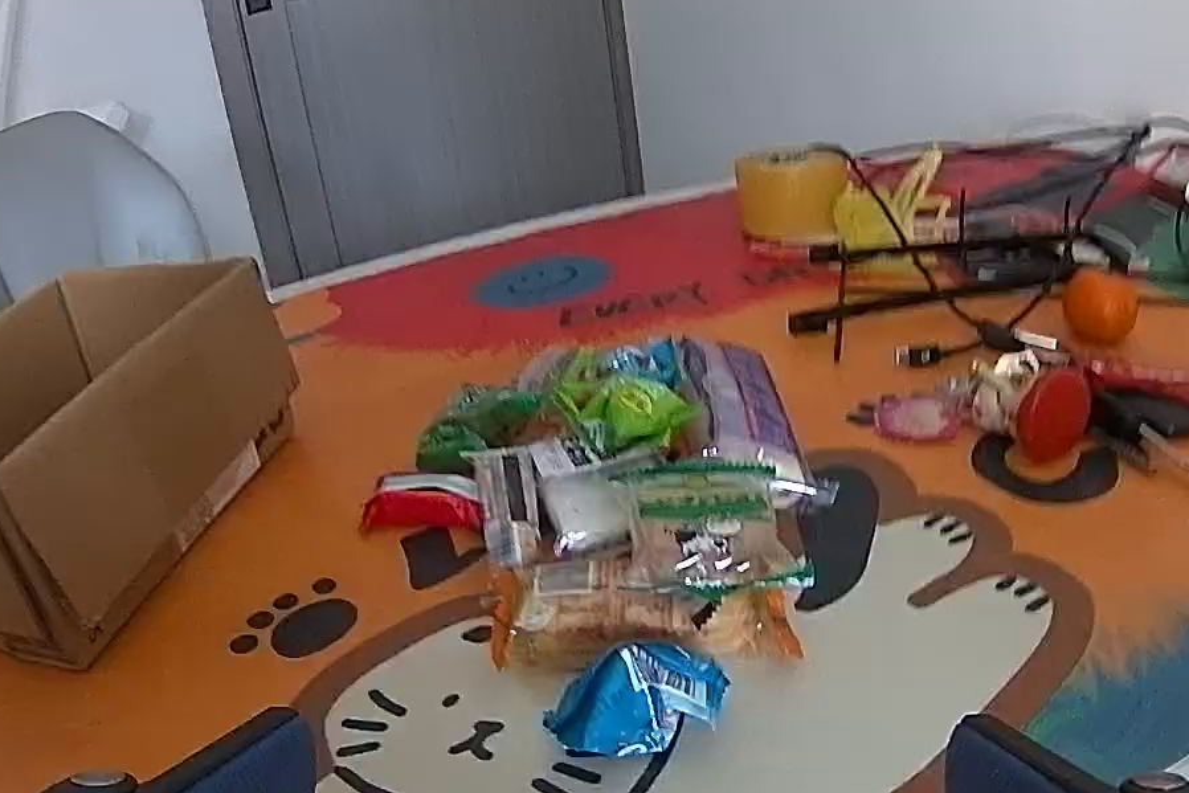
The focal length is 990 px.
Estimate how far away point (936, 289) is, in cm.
54.4
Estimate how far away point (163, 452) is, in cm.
39.9
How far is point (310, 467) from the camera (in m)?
0.49
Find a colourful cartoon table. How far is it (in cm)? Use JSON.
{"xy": [862, 761], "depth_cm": 29.1}
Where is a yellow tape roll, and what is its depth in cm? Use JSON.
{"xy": [789, 192], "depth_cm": 65.2}
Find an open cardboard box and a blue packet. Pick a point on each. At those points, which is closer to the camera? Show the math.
Open cardboard box: pixel (68, 457), depth ~ 34.6 cm
Blue packet: pixel (640, 698), depth ~ 29.6 cm
Depths: 29.6 < 34.6
Closer: blue packet
